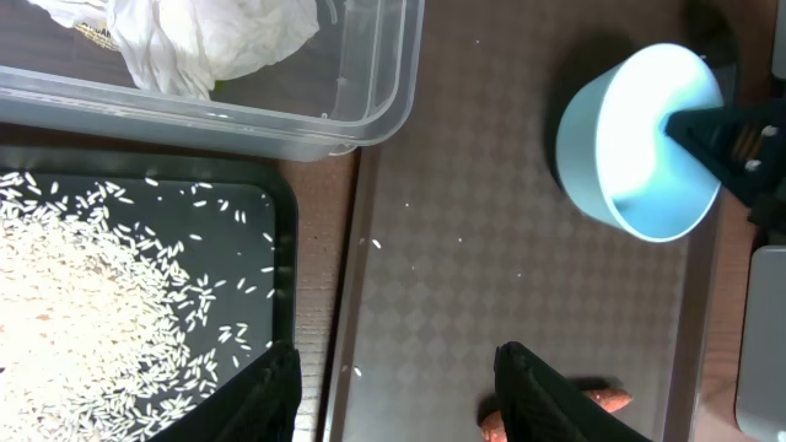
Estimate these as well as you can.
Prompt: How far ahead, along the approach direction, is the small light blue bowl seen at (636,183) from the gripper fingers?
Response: Around 0.205 metres to go.

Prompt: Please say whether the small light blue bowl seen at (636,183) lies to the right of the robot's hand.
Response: yes

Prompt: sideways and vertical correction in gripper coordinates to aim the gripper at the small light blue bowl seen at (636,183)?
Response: It's 0.178 metres to the right and 0.031 metres down in the gripper's frame.

